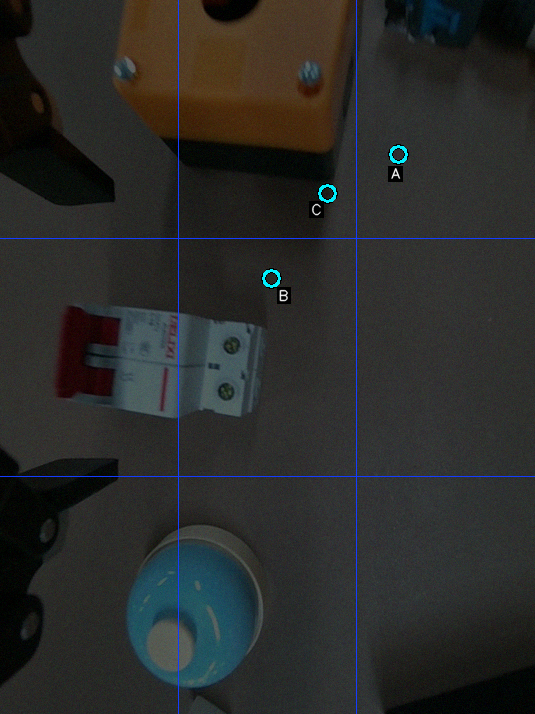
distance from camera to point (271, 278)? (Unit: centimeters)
Close to 20.3 cm.
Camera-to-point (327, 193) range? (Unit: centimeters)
Maybe 19.8 cm.
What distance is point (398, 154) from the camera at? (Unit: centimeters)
It's roughly 19.2 cm from the lens.
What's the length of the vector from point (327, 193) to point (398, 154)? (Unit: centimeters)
The distance is about 3.5 cm.
